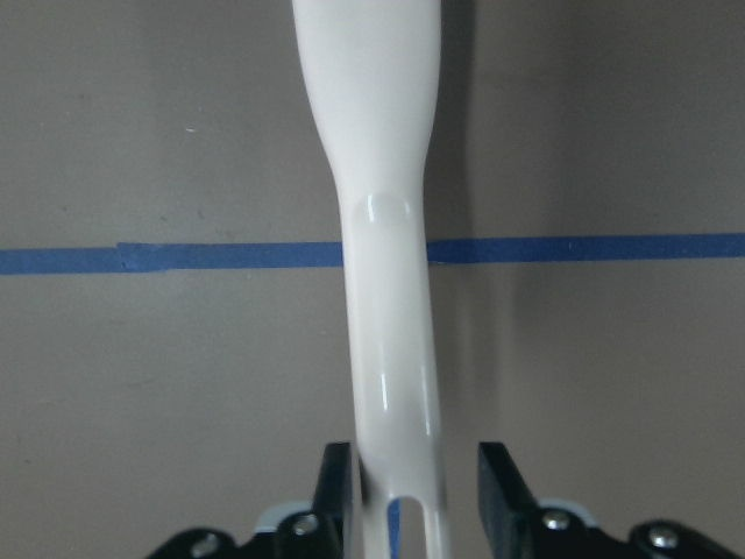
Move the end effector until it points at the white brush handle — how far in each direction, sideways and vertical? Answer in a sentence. It needs 0.5 inches left and 4.8 inches up.
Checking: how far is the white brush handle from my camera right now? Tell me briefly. Estimated at 5.8 inches.
